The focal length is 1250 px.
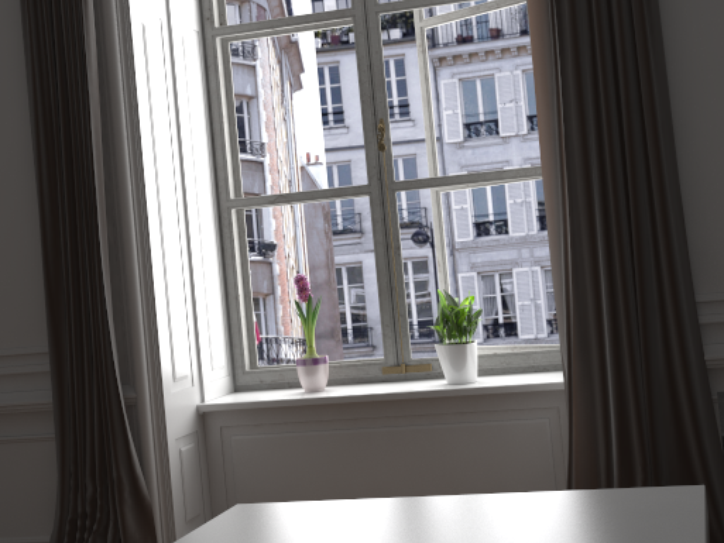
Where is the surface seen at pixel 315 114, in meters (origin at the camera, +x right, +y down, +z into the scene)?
(-0.30, -1.02, 8.06)

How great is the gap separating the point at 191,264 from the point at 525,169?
139 centimetres

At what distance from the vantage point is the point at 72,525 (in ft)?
15.2

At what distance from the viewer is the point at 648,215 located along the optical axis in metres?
4.08

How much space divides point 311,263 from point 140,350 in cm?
350

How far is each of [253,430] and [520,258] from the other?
332 cm

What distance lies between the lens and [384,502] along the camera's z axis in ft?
7.76

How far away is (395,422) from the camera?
4.80m

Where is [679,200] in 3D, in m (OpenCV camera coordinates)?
(1.05, -0.23, 4.10)

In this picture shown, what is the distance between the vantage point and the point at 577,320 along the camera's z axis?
4.16 m

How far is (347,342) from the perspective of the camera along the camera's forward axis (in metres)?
8.06

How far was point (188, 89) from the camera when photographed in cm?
509

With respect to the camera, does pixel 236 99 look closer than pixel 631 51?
No

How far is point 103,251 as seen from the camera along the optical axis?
4559mm

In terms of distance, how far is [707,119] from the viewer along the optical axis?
4114 millimetres

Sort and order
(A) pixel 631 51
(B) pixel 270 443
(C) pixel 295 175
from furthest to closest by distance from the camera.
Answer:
1. (C) pixel 295 175
2. (B) pixel 270 443
3. (A) pixel 631 51

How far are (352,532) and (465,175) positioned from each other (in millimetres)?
3007

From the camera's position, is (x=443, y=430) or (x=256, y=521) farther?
(x=443, y=430)

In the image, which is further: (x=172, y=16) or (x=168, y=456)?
(x=172, y=16)

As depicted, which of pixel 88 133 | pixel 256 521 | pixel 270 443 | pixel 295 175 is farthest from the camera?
pixel 295 175

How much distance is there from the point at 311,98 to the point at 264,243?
990mm

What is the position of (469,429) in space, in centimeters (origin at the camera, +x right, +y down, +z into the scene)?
(40, 59, 472)

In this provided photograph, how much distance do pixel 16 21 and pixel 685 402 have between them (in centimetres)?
284
